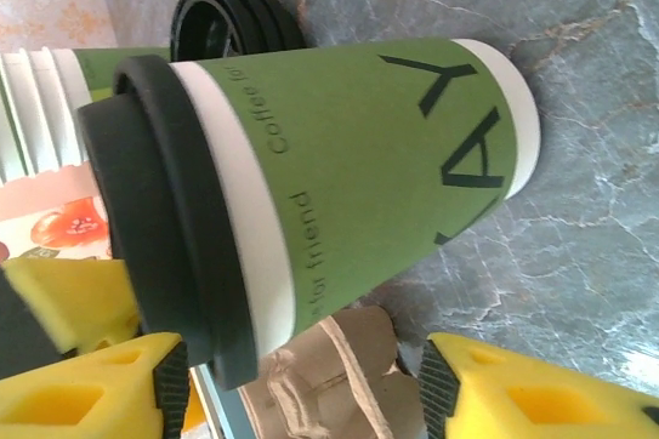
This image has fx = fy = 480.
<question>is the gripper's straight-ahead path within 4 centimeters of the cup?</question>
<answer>Yes</answer>
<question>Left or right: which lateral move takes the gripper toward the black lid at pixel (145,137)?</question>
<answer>Left</answer>
